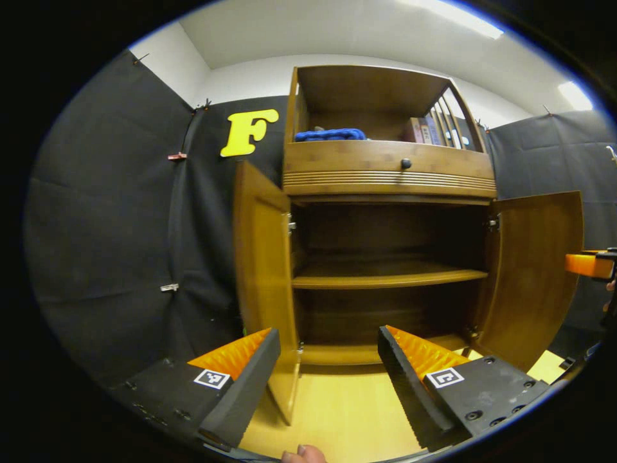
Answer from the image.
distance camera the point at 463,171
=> 389 mm
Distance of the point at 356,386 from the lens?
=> 437 mm
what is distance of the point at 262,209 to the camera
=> 258 mm
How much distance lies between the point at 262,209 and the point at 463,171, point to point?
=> 487 mm
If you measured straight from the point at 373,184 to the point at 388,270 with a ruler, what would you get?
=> 308 mm
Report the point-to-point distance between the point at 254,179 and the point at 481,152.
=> 605 mm
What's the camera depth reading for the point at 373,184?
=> 434 mm
